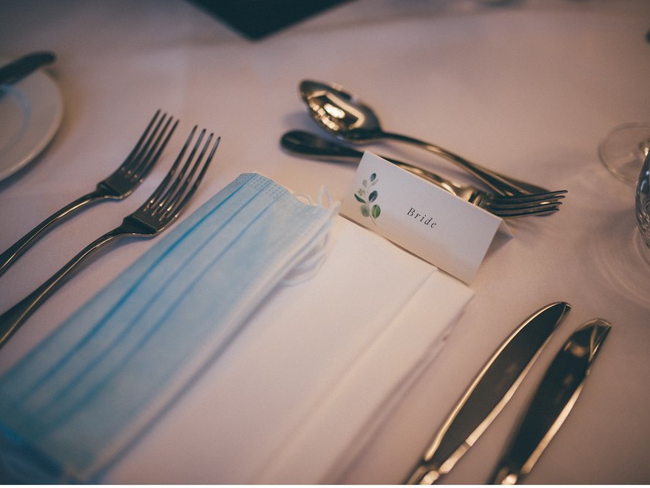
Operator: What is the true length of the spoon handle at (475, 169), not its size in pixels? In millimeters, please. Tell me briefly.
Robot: It measures roughly 111 mm.
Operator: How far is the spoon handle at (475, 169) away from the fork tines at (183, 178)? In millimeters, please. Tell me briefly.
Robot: Roughly 188 mm.
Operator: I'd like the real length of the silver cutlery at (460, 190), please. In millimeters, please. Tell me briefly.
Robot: Approximately 176 mm.
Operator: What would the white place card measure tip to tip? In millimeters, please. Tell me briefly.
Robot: Around 81 mm long.
